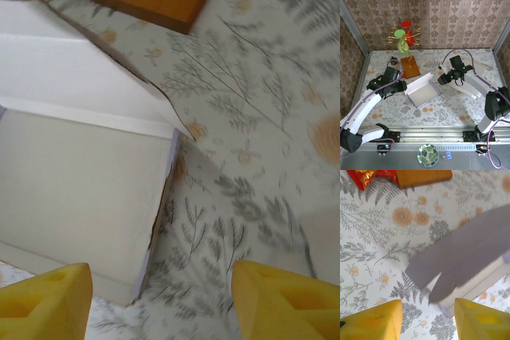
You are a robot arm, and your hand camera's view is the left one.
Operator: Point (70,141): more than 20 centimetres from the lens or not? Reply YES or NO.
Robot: YES.
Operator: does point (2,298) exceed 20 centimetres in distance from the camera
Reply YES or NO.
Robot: NO.
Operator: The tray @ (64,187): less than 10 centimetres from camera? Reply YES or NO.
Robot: NO.
